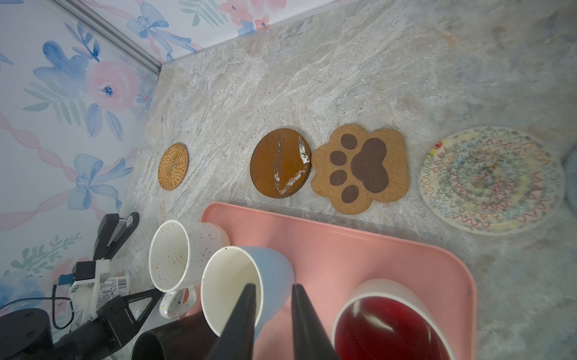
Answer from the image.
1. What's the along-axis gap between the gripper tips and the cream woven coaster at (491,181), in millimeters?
123 millimeters.
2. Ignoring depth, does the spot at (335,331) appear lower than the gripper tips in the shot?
Yes.
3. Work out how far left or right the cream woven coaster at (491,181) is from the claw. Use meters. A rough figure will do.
Right by 0.22 meters.
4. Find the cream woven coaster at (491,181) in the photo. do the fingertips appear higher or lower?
Lower.
